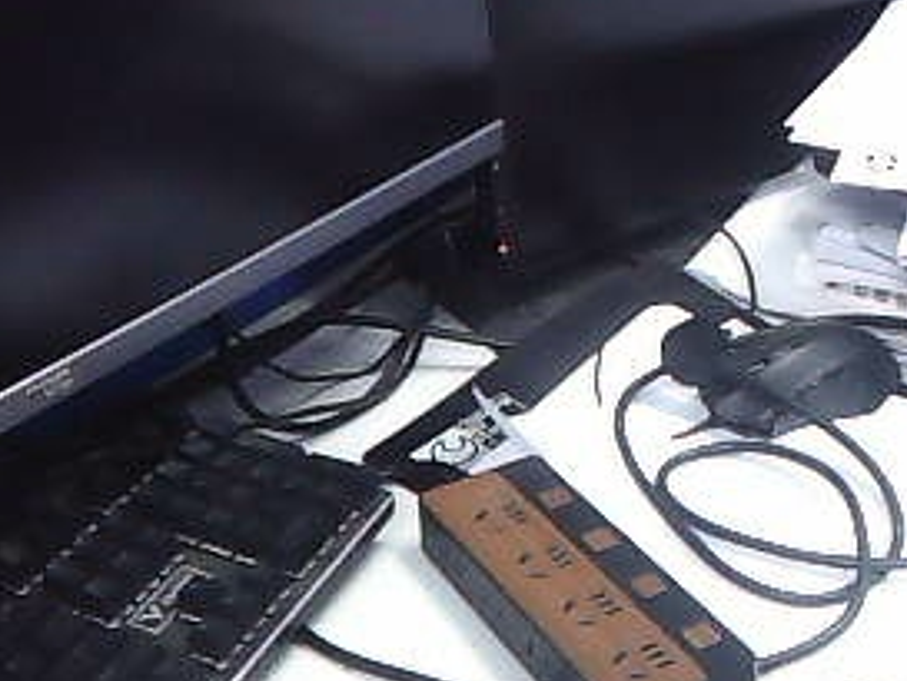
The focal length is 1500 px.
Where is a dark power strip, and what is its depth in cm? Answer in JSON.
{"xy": [616, 642], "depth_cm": 63.9}
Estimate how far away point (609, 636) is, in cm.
64.4
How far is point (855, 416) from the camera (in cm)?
82.0
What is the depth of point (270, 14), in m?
0.66
